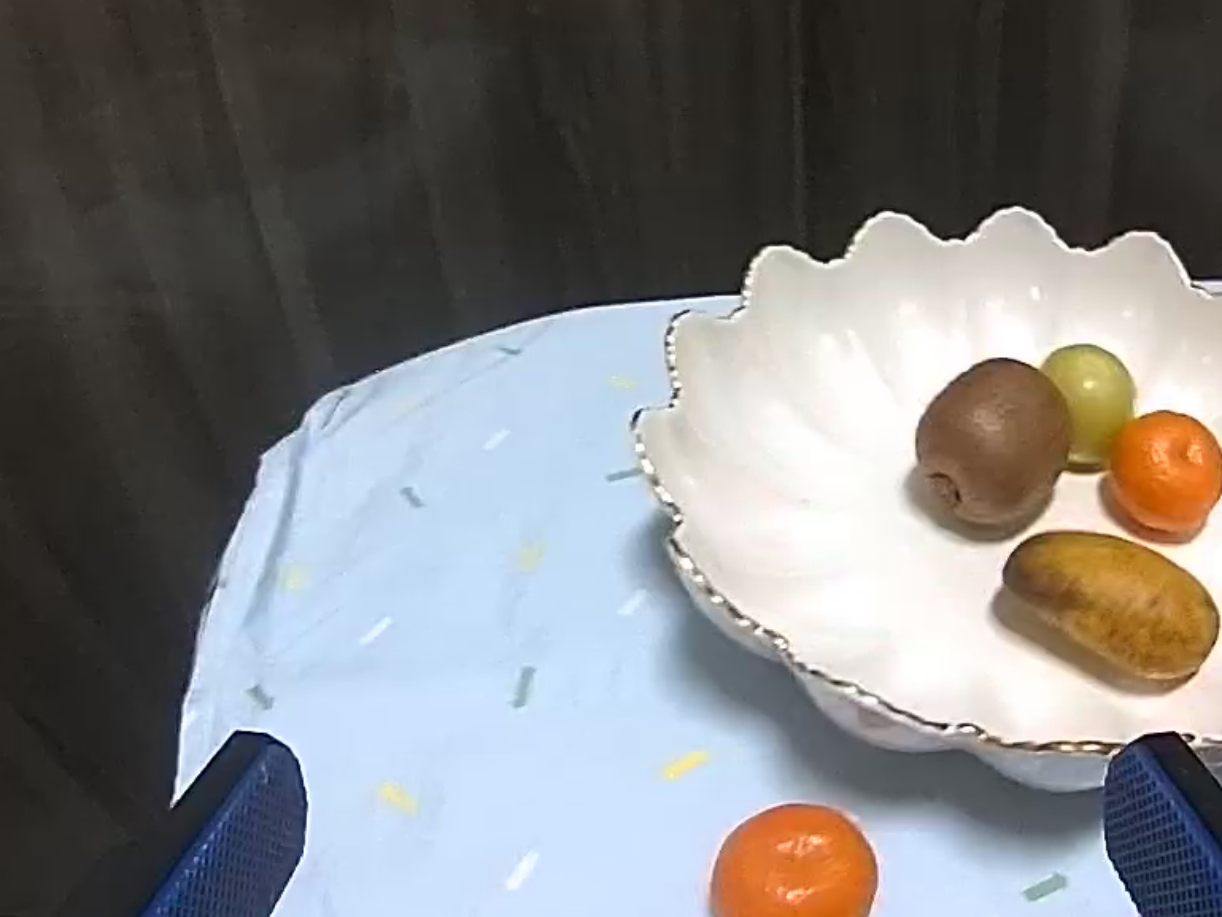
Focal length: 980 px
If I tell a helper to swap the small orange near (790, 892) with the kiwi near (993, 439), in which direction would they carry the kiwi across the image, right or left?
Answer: Left
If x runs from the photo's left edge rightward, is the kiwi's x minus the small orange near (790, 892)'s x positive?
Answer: Yes
